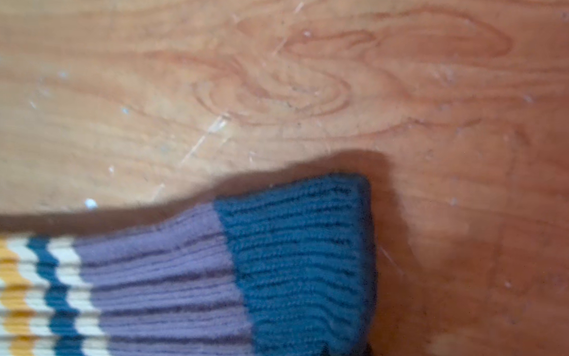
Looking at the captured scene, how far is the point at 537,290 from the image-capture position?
0.074 meters

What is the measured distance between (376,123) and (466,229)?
33mm

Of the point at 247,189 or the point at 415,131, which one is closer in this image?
the point at 415,131

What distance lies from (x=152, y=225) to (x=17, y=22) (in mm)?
77

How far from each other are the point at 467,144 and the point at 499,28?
0.025 meters

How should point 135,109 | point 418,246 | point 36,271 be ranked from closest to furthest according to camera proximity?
point 418,246, point 135,109, point 36,271

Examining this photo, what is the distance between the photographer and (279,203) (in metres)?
0.096

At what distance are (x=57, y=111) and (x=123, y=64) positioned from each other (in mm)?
33

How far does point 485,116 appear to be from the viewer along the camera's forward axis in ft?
0.239

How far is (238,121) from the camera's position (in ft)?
0.332

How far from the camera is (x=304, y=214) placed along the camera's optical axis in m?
0.093

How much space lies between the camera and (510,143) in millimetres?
71

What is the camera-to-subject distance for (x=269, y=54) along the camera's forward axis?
0.093 metres

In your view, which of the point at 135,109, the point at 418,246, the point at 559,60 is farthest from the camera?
the point at 135,109

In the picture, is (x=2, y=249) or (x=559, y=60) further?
(x=2, y=249)

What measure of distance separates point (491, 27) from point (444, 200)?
0.039 metres

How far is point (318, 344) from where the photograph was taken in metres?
0.097

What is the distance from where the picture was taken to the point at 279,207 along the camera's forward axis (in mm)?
96

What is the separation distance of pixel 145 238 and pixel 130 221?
1.1 cm

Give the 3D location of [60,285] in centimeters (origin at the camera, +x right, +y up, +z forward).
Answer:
(-7.6, -3.4, 13.8)

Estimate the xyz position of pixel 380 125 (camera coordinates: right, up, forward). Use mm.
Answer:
(24, 12, 84)

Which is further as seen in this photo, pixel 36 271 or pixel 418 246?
pixel 36 271

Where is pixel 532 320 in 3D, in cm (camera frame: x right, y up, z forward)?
(6.0, -3.3, 7.6)
